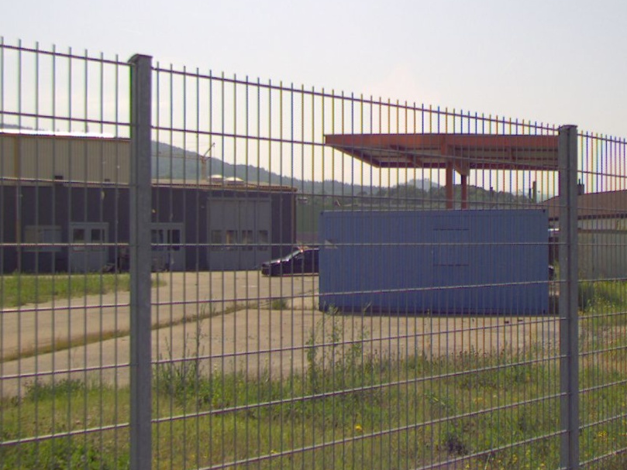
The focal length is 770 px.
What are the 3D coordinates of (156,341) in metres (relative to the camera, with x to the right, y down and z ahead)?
(-2.84, 1.86, 14.20)

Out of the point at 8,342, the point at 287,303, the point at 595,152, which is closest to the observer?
the point at 595,152

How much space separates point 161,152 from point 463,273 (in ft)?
5.16

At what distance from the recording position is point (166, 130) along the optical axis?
273cm

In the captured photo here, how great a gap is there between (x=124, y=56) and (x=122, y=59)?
18 mm

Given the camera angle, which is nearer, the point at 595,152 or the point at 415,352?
the point at 595,152

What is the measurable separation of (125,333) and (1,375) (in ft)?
16.0

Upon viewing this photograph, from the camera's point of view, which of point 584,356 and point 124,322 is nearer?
point 584,356

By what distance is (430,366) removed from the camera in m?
9.51

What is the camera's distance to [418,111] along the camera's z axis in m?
3.56

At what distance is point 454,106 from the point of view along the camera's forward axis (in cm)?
355

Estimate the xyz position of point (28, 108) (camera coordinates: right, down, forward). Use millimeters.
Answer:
(-894, -385, 2500)

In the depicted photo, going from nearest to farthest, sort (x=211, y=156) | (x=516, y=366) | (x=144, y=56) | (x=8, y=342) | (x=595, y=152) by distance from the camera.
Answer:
(x=144, y=56), (x=211, y=156), (x=595, y=152), (x=516, y=366), (x=8, y=342)

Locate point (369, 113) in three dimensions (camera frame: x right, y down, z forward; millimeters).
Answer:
(243, -503, 3293)

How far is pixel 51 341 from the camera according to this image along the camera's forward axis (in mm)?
13843

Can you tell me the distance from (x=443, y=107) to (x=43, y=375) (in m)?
8.53

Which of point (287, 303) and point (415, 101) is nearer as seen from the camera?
point (415, 101)

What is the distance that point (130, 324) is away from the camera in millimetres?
17222

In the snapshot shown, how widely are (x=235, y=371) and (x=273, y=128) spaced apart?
700cm

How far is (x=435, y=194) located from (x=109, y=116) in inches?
62.7

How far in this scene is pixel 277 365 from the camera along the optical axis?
1097cm

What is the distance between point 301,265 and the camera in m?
40.3

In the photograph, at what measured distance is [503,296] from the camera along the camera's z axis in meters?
19.3
